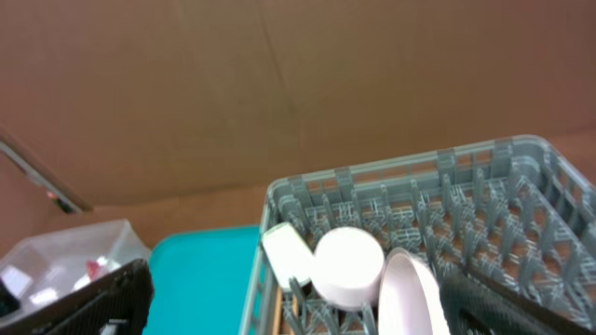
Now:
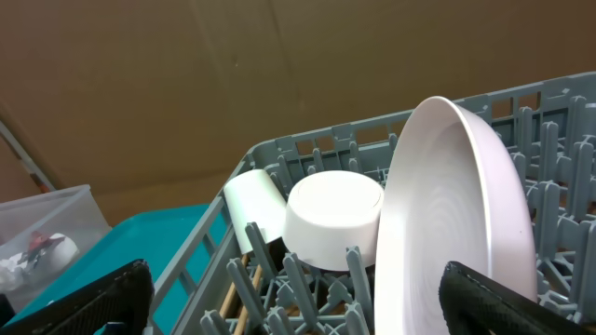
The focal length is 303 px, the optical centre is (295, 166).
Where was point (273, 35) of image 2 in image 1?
[277, 83]
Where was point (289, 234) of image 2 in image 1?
[318, 283]
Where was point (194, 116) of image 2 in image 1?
[205, 144]
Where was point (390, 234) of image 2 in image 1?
[388, 287]
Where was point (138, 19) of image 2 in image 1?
[148, 67]
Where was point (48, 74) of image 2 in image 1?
[59, 110]
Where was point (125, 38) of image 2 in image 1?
[136, 82]
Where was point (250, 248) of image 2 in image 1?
[290, 290]
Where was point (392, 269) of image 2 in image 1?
[389, 309]
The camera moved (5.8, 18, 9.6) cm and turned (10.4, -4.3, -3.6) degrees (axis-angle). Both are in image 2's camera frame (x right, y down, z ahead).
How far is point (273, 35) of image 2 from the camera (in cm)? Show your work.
In image 1: (277, 83)
Lens distortion: small
Without the rotation = (277, 83) rotated by (-10.4, 4.3, 3.6) degrees = (303, 140)
Disparity in y = 140 - 35 = 105 px
Pixels from centre = 140 - 166 = -26 px
Depth = (focal length * move down - pixels from centre * move ahead) / disparity = (303 * 18 - (-26) * 9.6) / 105 = (5454 - (-249.6)) / 105 = 5703.6 / 105 = 54.3 cm
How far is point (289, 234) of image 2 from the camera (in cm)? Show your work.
In image 1: (318, 283)
Lens distortion: small
Without the rotation = (318, 283) rotated by (-10.4, 4.3, 3.6) degrees = (334, 355)
Disparity in y = 355 - 234 = 121 px
Pixels from centre = 355 - 166 = 189 px
Depth = (focal length * move down - pixels from centre * move ahead) / disparity = (303 * 18 - 189 * 9.6) / 121 = (5454 - 1814.4) / 121 = 3639.6 / 121 = 30.1 cm
